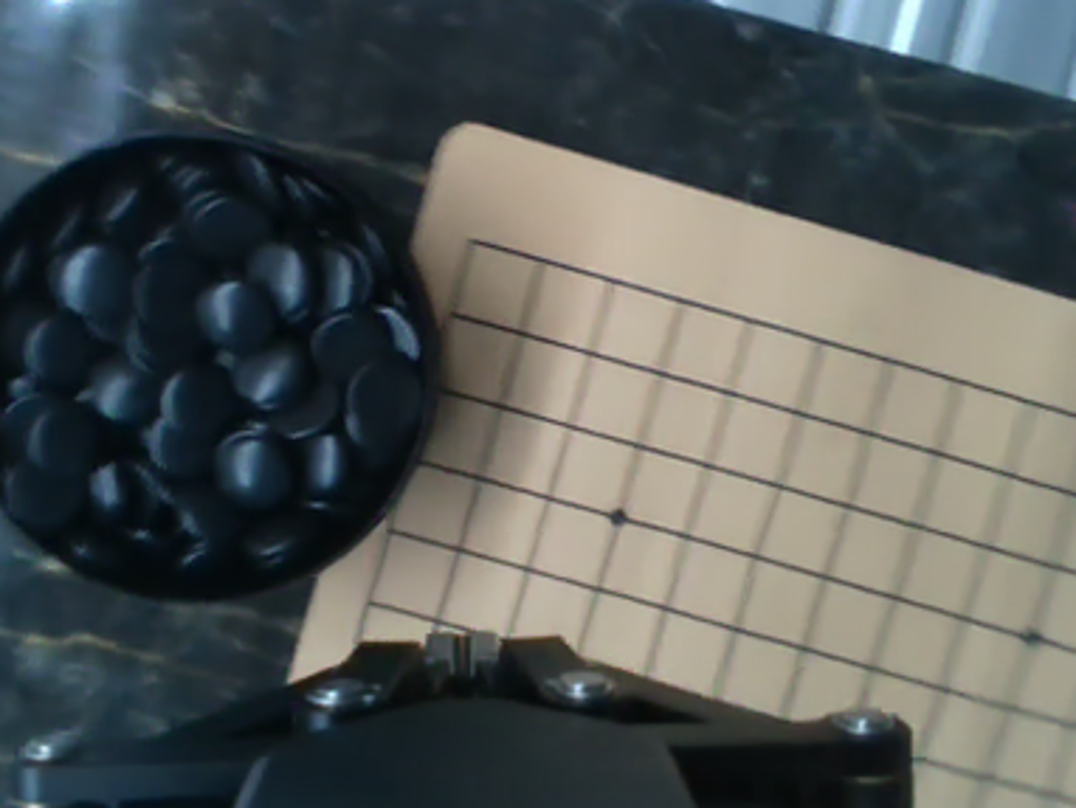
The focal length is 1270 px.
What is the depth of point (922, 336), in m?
0.400
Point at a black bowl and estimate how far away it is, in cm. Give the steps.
Pixel: (142, 556)
Edges: (195, 133), (195, 598)
Size in the image = 598 − 133 = 465 px
Real size ≈ 12.6 cm
Distance = focal length × real size / size in the image = 1270 × 12.6 / 465 = 34.4 cm
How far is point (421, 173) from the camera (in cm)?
39.1
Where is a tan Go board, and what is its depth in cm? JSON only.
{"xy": [835, 474], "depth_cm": 40.1}
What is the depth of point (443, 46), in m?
0.388
